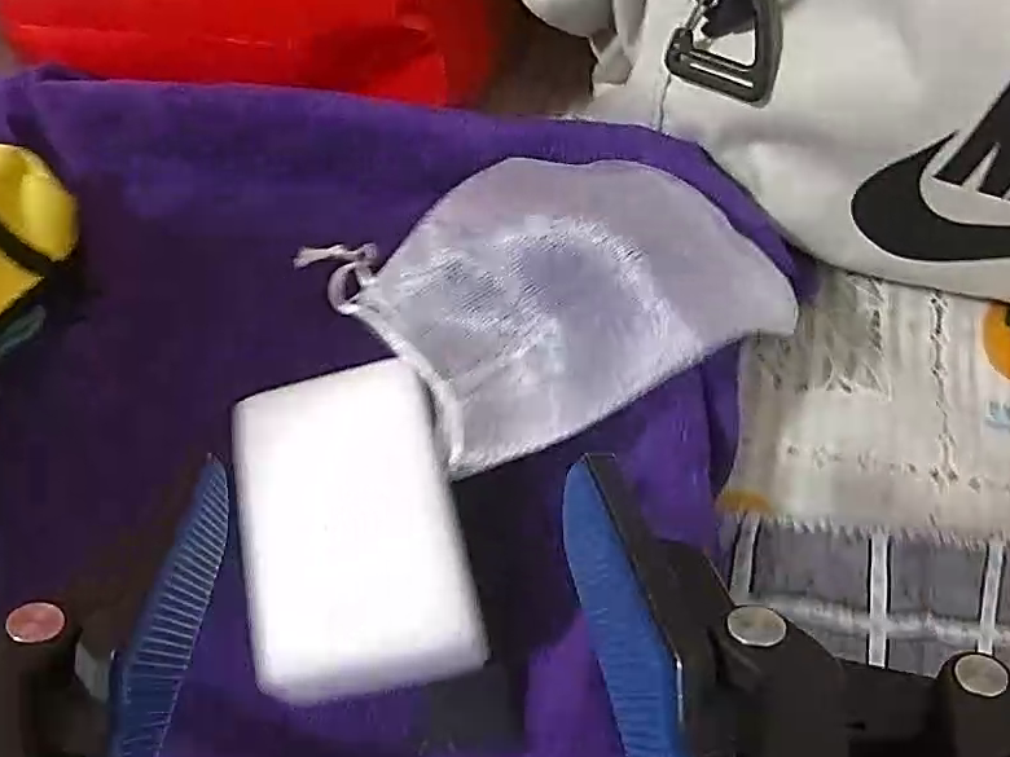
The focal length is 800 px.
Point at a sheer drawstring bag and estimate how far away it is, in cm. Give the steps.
Location: (562, 294)
Edge pixels: (406, 361), (721, 210)
Size in the image = √((721 − 406)² + (361 − 210)²) = 349 px
Actual size ≈ 9.3 cm
Depth = focal length × actual size ÷ size in the image = 800 × 9.3 ÷ 349 = 21.3 cm
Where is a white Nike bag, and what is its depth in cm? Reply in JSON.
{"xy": [964, 35], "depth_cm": 16.2}
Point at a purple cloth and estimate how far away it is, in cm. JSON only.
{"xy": [187, 242], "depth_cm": 28.7}
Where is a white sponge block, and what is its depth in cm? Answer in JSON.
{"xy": [355, 540], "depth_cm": 17.8}
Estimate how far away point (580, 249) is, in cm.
19.9
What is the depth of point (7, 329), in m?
0.255
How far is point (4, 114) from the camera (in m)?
0.317
